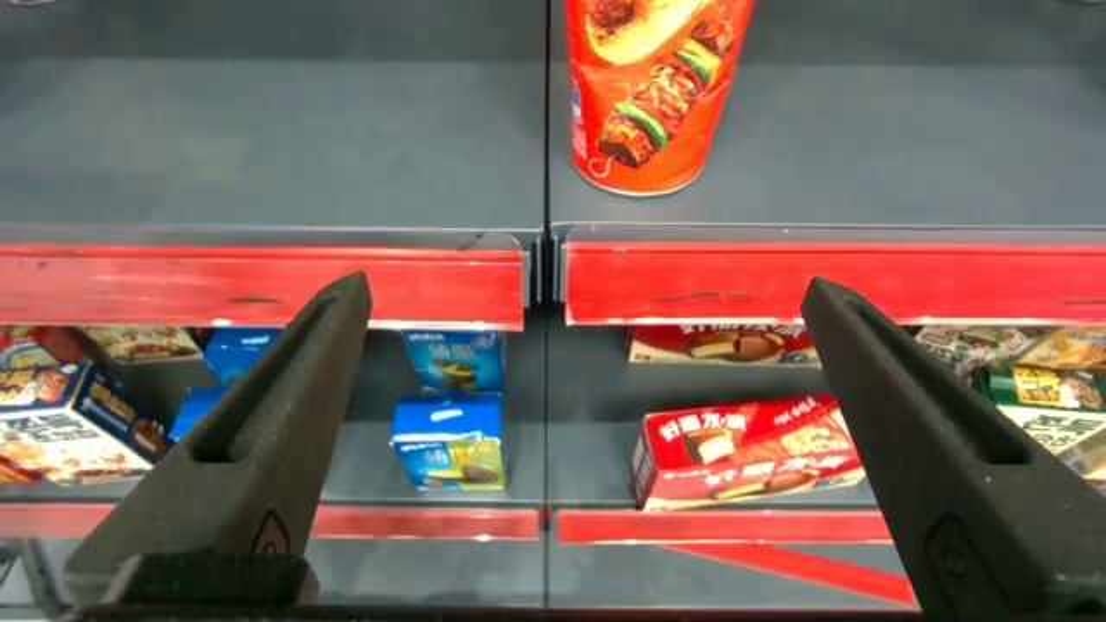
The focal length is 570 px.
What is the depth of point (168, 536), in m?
0.065
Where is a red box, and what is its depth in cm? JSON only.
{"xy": [719, 455], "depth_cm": 50.5}
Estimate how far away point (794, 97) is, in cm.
31.6
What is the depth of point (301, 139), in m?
0.298
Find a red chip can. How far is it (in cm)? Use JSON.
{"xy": [654, 49], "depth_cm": 21.7}
